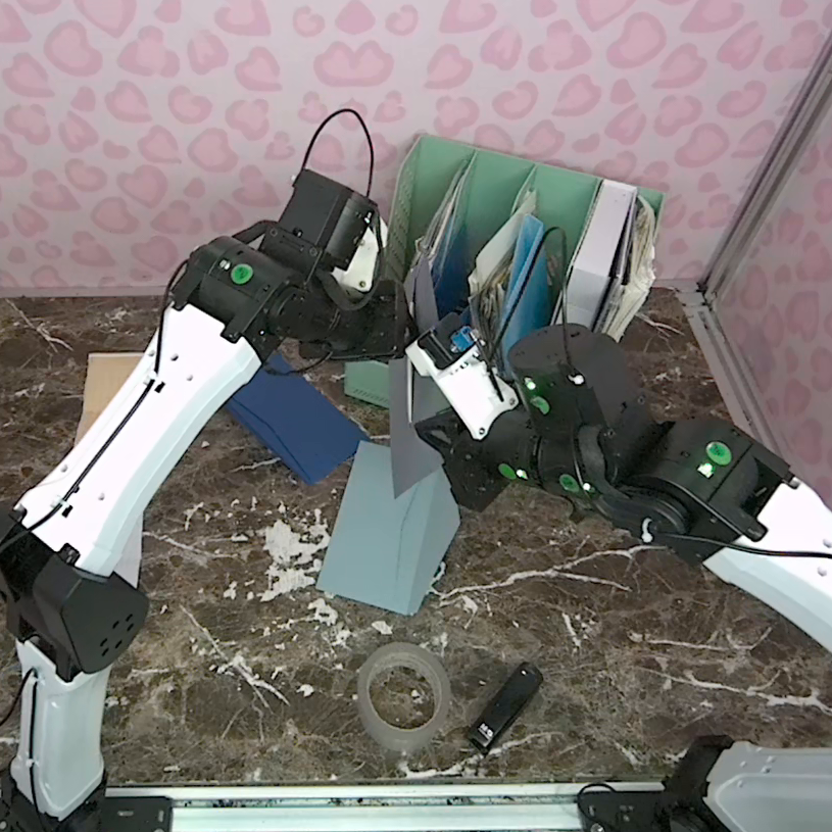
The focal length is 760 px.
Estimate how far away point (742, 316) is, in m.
1.216
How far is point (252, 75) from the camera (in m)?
0.997
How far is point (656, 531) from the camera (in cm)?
46.5
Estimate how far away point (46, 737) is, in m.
0.583
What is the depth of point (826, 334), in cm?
102.4
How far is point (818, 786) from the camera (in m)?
0.546
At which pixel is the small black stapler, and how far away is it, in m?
(508, 701), 0.809 m
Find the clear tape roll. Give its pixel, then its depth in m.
(404, 690), 0.845 m
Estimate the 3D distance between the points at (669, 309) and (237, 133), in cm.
72.8
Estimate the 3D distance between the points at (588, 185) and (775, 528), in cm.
62.6
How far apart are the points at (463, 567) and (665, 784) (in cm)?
30.6
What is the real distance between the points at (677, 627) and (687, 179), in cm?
63.4
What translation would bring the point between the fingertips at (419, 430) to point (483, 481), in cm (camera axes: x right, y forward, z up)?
3.8, -9.1, -3.1
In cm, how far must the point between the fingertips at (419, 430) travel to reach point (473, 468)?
10.4
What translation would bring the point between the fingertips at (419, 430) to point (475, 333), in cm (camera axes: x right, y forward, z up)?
2.2, -13.2, 8.5
